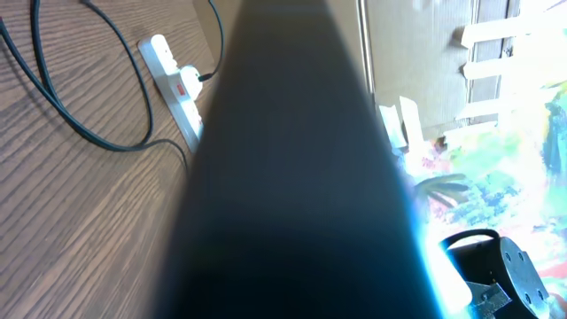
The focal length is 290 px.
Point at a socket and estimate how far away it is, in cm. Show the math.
Location: (173, 81)
Opposite edges: (163, 98), (198, 80)
Size in pixels = √((198 − 163)² + (98 − 80)²) = 39 px
True size ≈ 6.3 cm
Depth = focal length × true size ÷ size in pixels = 290 × 6.3 ÷ 39 = 46.8 cm
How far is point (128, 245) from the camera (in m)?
0.315
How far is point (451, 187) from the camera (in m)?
1.146
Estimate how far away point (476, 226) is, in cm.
126.6
